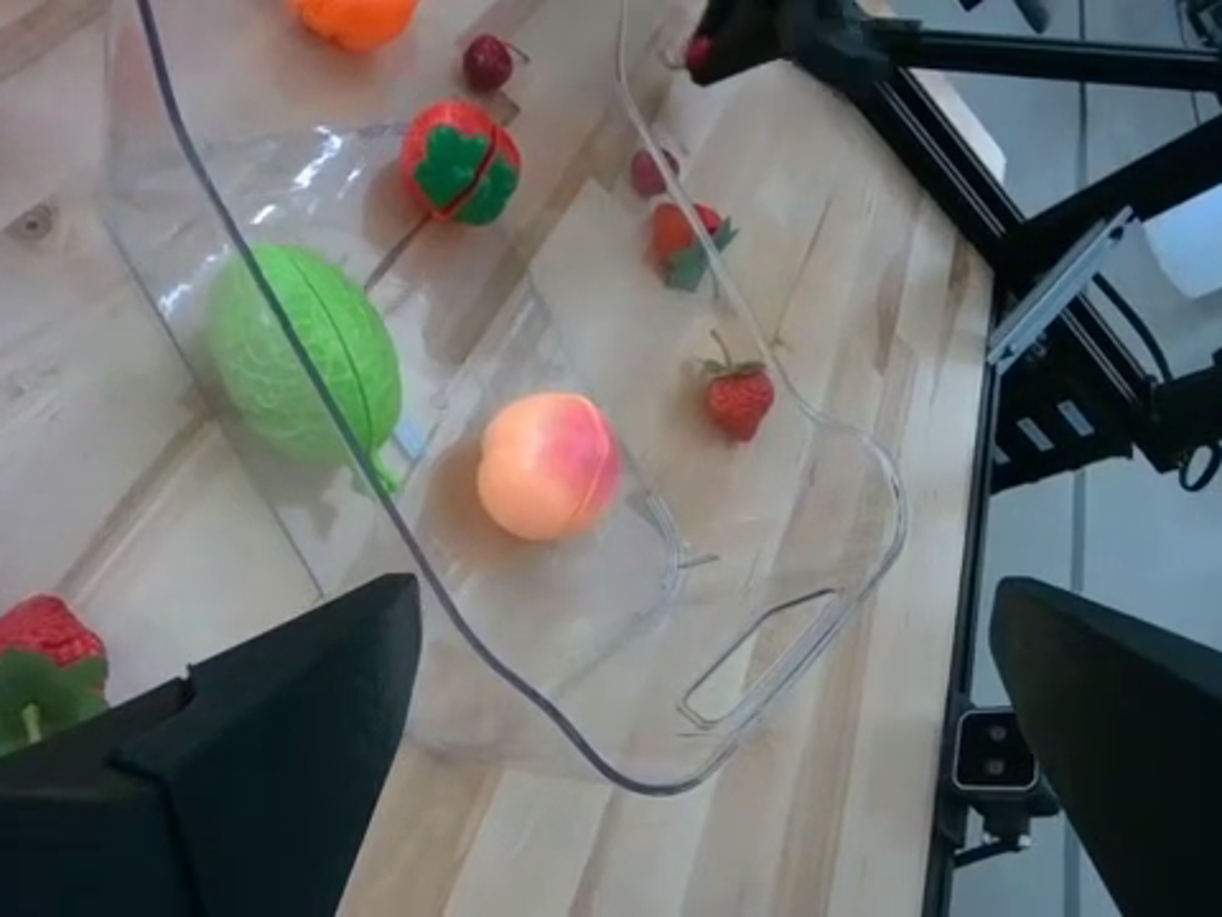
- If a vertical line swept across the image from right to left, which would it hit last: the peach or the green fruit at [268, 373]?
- the green fruit
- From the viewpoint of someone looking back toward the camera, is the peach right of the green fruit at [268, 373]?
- no
